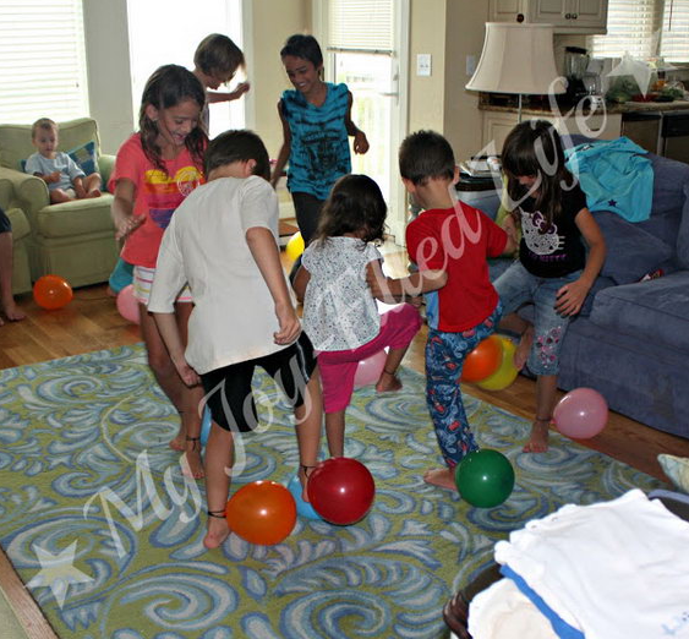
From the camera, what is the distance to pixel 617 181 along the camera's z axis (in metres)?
4.11

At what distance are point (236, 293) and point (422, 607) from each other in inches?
38.8

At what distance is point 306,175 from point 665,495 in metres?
2.73

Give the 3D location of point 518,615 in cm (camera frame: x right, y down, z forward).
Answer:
(26, 44, 135)

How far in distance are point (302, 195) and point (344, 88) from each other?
1.77 ft

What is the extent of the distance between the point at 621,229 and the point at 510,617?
294 centimetres

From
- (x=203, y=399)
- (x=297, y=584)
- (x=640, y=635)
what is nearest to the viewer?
(x=640, y=635)

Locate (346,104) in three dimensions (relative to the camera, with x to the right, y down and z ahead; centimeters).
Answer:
(1, -100, 419)

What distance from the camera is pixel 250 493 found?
262 centimetres

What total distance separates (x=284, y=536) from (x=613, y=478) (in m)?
1.19

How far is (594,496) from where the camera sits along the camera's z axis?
298 centimetres

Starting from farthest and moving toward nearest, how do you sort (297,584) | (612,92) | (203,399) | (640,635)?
(612,92) > (203,399) > (297,584) > (640,635)

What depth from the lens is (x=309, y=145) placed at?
162 inches

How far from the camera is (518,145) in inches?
115

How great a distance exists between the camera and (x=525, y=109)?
5.77 metres

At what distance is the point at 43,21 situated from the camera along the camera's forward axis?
5920 millimetres

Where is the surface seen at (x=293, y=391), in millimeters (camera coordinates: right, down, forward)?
(-152, 211, 2657)

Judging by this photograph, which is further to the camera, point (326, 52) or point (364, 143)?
point (326, 52)

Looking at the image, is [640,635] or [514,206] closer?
[640,635]

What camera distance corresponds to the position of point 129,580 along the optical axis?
2552 millimetres

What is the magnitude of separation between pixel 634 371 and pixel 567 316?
22.3 inches

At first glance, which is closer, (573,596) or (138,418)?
(573,596)

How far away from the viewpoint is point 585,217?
9.84 ft
